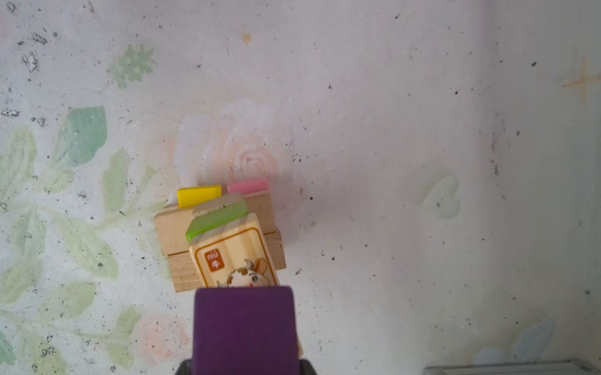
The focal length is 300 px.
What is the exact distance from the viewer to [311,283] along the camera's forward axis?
0.817ft

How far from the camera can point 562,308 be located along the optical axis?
312 millimetres

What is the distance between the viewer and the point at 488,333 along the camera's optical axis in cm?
29.7

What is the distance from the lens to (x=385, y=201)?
0.844 ft

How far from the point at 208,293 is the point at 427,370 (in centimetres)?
27.6

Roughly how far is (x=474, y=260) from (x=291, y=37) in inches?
9.10

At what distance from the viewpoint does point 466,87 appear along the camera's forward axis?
0.26 meters

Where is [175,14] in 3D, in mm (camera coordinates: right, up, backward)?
(-88, 113, -202)

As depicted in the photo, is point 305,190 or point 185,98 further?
point 305,190

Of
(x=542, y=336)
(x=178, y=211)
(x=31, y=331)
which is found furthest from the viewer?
(x=542, y=336)

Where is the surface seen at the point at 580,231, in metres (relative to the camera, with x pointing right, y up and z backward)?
(0.237, -0.037, -0.306)

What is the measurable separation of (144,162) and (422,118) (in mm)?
216

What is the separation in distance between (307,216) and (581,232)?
24.3 centimetres

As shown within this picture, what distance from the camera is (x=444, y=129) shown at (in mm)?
262

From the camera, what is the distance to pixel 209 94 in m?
0.21

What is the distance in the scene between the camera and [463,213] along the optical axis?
27.6 centimetres

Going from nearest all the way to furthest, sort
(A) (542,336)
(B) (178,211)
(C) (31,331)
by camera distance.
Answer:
(B) (178,211), (C) (31,331), (A) (542,336)

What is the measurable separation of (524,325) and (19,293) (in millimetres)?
434

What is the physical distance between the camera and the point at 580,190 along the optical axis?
0.30 m

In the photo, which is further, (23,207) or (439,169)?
(439,169)

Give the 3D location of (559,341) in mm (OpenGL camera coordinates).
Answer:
(235, -135, -317)

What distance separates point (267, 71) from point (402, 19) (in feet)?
0.35

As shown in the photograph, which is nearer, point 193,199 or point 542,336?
point 193,199
